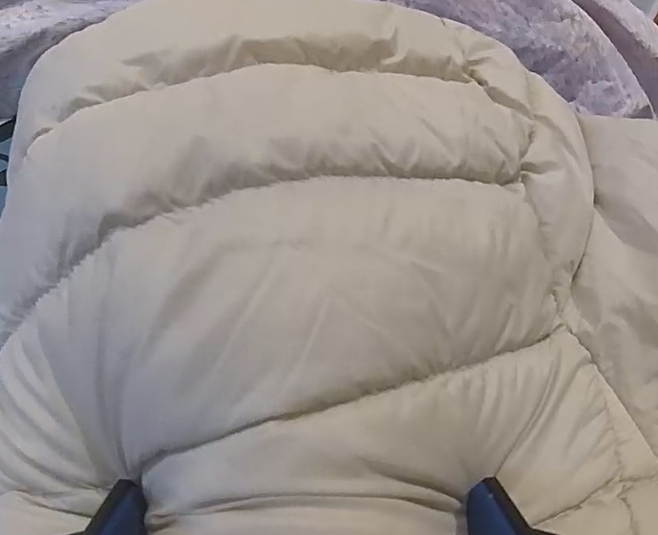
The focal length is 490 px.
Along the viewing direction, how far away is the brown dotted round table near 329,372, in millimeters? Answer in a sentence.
I can't find the brown dotted round table in this picture.
